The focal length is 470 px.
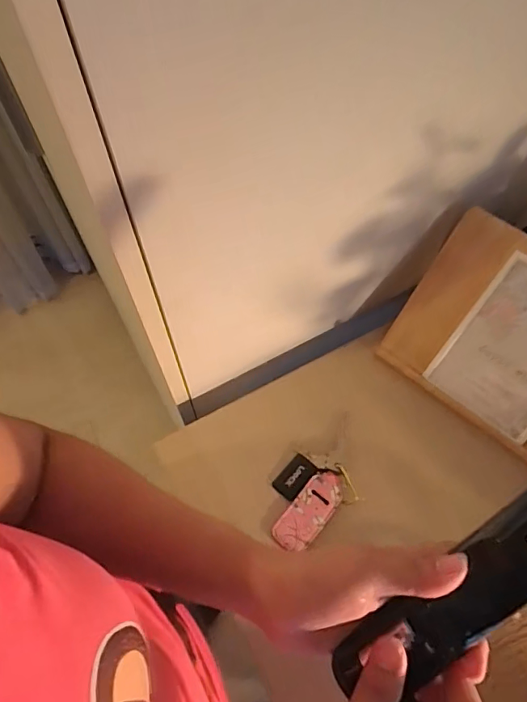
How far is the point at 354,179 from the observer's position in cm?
52.2

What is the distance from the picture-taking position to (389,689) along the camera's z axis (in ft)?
0.801

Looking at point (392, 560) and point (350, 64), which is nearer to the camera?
point (392, 560)

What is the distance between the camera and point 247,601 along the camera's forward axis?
28.1 cm

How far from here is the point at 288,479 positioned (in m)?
0.530

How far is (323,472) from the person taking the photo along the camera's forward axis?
0.532 meters

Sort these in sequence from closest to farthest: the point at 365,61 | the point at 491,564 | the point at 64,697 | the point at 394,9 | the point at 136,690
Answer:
the point at 64,697
the point at 136,690
the point at 491,564
the point at 394,9
the point at 365,61

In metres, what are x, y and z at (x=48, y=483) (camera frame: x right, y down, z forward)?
(-0.148, 0.091, 0.325)

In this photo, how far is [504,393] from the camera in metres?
0.529

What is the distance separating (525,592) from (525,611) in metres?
0.304

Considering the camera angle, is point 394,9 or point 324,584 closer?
point 324,584

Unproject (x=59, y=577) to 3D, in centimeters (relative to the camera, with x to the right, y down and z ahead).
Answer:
(-9.4, 10.5, 21.8)

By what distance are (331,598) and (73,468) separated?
0.198m

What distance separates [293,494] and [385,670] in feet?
0.903

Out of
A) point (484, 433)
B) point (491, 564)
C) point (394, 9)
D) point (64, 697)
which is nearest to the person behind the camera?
point (64, 697)

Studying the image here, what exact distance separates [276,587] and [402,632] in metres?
0.072

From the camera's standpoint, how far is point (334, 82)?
1.353 ft

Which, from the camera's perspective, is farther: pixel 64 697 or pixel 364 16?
pixel 364 16

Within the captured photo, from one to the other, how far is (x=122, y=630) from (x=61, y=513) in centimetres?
11.6

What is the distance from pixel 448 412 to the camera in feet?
1.815

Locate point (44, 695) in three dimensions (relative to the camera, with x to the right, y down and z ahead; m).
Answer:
(-0.083, 0.131, 0.180)

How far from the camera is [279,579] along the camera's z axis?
0.269 meters

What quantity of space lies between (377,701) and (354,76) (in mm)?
458
